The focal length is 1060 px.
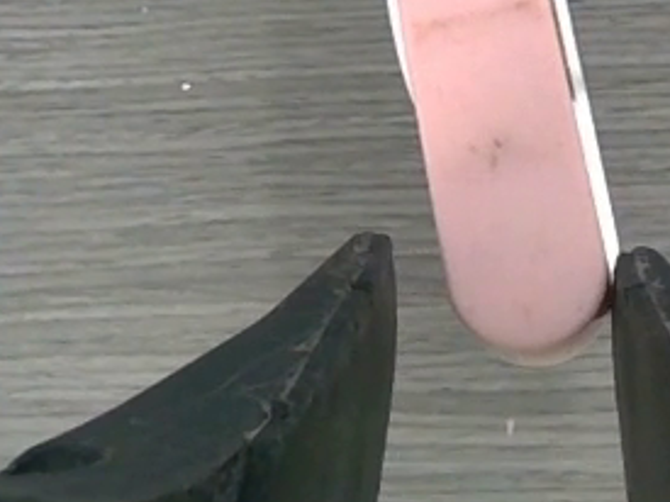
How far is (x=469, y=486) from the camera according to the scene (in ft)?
0.647

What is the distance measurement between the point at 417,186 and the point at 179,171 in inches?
1.70

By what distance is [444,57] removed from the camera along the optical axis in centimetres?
14.5

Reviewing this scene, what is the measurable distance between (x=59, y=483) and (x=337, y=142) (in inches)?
4.93

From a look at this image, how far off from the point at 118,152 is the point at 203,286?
29 mm

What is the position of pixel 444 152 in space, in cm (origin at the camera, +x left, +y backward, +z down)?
(-1.5, -14.4, -1.4)

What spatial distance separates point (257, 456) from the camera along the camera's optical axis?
7.9cm

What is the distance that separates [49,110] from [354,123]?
55mm

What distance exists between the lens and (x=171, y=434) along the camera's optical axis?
0.085m

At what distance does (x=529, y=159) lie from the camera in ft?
0.464

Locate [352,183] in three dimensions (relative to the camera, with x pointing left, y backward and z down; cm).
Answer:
(-0.4, -19.1, -1.2)

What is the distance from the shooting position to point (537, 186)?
14.1 centimetres

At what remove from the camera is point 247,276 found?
0.198 metres

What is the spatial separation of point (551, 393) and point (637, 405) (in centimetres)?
7.8

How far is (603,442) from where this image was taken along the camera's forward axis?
7.50 inches

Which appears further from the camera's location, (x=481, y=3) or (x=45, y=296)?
(x=45, y=296)

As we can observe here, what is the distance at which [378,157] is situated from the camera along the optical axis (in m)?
0.189

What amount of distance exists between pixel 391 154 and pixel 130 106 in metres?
0.048

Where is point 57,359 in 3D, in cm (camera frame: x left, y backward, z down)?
(5.0, -20.9, 1.9)
